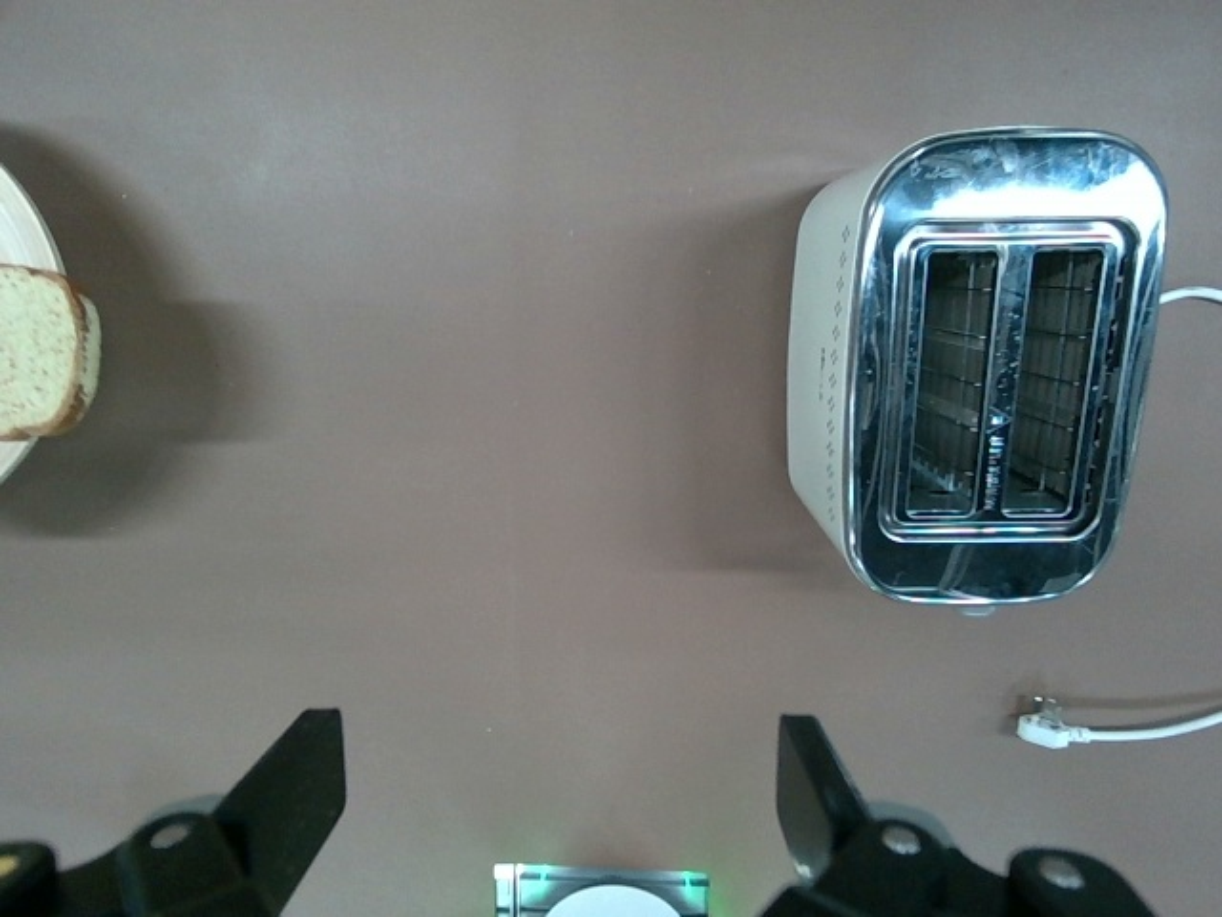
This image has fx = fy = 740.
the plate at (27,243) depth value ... 52.4 cm
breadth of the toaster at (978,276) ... 20.4 cm
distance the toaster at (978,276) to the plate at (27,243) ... 63.0 cm
